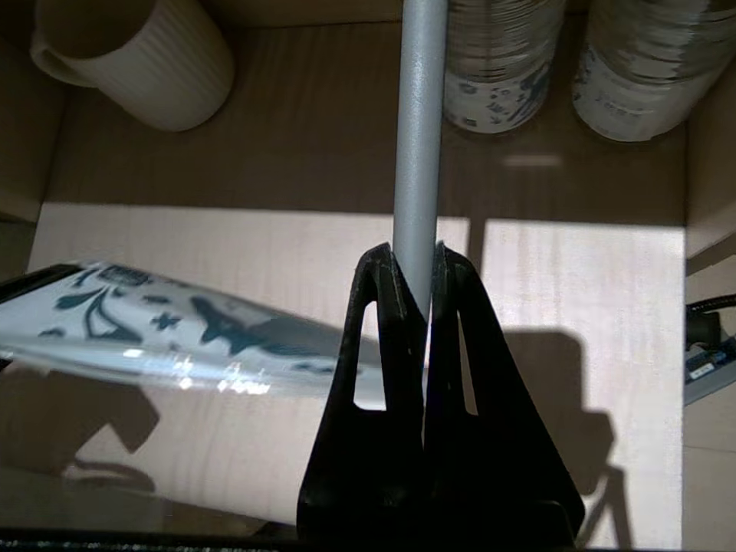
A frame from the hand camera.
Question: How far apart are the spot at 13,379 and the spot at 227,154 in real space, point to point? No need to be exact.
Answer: 26 centimeters or so.

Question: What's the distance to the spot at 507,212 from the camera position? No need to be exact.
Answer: Close to 31 centimeters.

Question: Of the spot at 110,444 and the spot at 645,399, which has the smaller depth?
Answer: Looks like the spot at 645,399.

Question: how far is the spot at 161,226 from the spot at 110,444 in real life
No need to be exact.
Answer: Just about 17 centimeters.

